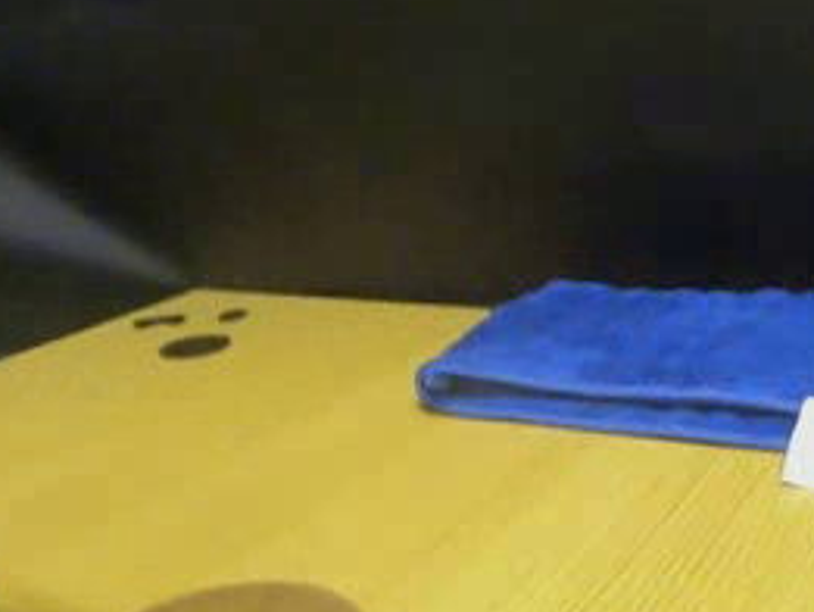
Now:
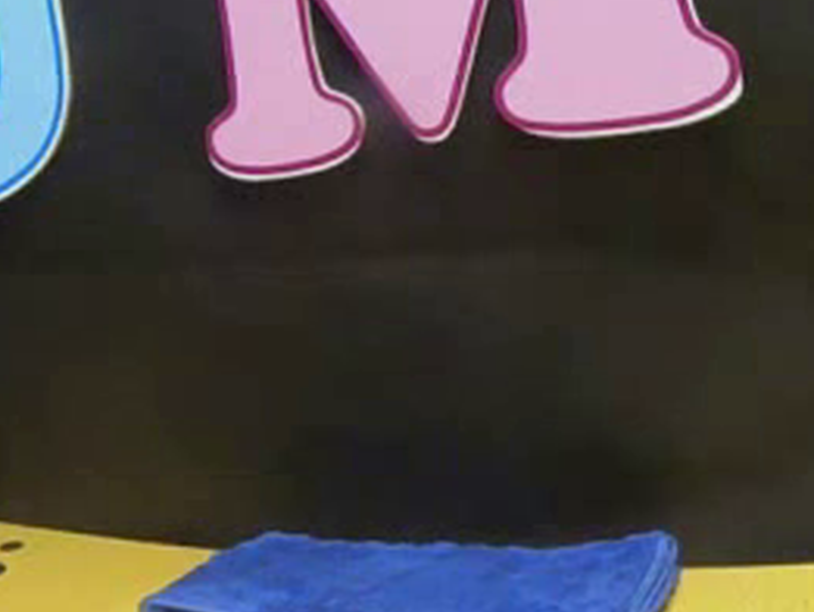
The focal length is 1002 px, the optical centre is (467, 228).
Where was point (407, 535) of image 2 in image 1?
[728, 282]
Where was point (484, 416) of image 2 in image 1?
out of view
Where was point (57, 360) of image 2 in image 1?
[302, 81]
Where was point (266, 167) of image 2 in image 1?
out of view
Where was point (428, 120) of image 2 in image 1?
out of view
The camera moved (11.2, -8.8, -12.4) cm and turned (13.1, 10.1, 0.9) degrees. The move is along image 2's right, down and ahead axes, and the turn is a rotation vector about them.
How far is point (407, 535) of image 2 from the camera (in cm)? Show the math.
Match in image 1: (728, 282)
Lens distortion: too large to triangulate
Depth ≈ 75.3 cm
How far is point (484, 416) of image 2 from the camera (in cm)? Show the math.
Match in image 1: out of view, so can't triangulate
Depth ≈ 71.1 cm
